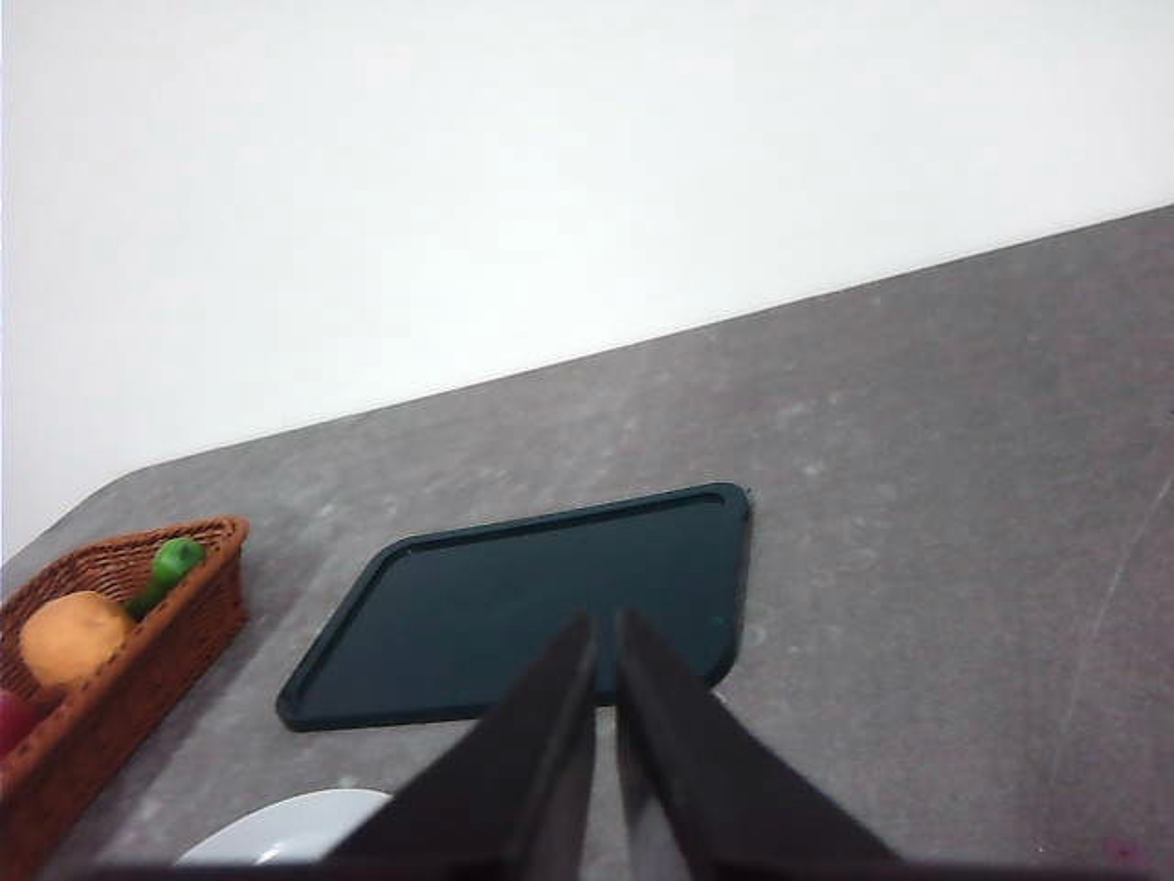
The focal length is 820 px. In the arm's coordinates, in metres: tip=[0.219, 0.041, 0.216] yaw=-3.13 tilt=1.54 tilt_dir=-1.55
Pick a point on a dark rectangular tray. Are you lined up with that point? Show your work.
Dark rectangular tray: at (532, 615)
Where the gripper would land if lowered straight down: below the image
Offset right in the image ≈ -0.111 m
Offset up in the image ≈ 0.285 m
Image right, in the arm's axes = (cos(yaw), sin(yaw)) = (cos(-3.13), sin(-3.13)) = (-1.000, -0.012)
Image up, in the arm's axes = (-sin(yaw), cos(yaw)) = (0.012, -1.000)
Move = offset right × image right + offset up × image up = -0.111 × (-1.000, -0.012) + 0.285 × (0.012, -1.000) = (0.114, -0.284) m
New position = tip + move = (0.219, 0.041) + (0.114, -0.284) = (0.333, -0.243) m
Distance to move = √(0.114² + (-0.284)²) = 0.306 m
Lined up (within 0.02 m)? 0.306 ≥ 0.02, so no
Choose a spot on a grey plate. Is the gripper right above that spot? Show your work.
Grey plate: at (296, 823)
Where the gripper would land if lowered straight down: below the image
Offset right in the image ≈ -0.217 m
Offset up in the image ≈ 0.178 m
Image right, in the arm's axes = (cos(yaw), sin(yaw)) = (cos(-3.13), sin(-3.13)) = (-1.000, -0.012)
Image up, in the arm's axes = (-sin(yaw), cos(yaw)) = (0.012, -1.000)
Move = offset right × image right + offset up × image up = -0.217 × (-1.000, -0.012) + 0.178 × (0.012, -1.000) = (0.219, -0.175) m
New position = tip + move = (0.219, 0.041) + (0.219, -0.175) = (0.438, -0.134) m
Distance to move = √(0.219² + (-0.175)²) = 0.280 m
Lined up (within 0.02 m)? 0.280 ≥ 0.02, so no
